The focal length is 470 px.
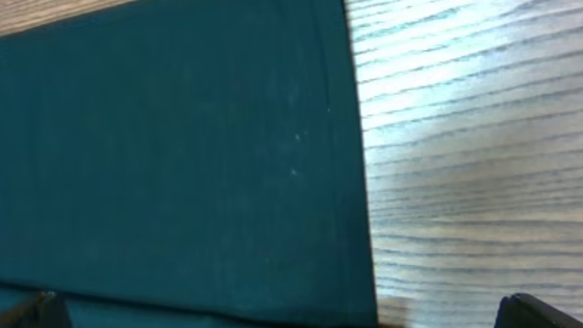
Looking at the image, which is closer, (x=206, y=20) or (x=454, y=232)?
(x=454, y=232)

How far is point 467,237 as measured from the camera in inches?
10.74

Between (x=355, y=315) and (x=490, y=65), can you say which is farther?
(x=355, y=315)

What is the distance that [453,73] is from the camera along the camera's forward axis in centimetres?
26.3

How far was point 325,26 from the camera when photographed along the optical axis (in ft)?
0.92

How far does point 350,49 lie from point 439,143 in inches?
3.01

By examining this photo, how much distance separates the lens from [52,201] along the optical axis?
1.201 feet

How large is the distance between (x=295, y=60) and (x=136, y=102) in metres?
0.12

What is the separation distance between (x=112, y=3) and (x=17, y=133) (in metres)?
0.14

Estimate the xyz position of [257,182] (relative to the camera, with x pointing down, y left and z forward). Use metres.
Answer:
(0.012, 0.023, 0.309)

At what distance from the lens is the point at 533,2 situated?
245 millimetres

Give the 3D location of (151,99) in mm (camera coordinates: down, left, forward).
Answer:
(-46, 100, 326)

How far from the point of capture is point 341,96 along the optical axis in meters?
0.28

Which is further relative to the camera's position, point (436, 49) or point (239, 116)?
point (239, 116)

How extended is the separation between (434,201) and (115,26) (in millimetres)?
248

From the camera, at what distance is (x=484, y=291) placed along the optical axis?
274mm

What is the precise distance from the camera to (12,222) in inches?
15.06

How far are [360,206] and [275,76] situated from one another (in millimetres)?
98

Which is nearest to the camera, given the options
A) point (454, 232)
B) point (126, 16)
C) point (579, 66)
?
point (579, 66)

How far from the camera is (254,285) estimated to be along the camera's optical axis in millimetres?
320

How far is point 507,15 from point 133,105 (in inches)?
9.74

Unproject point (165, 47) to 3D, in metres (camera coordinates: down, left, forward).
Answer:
(-0.080, 0.087, 0.317)

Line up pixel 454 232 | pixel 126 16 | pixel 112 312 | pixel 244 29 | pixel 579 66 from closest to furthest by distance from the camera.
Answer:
pixel 579 66 → pixel 454 232 → pixel 244 29 → pixel 126 16 → pixel 112 312
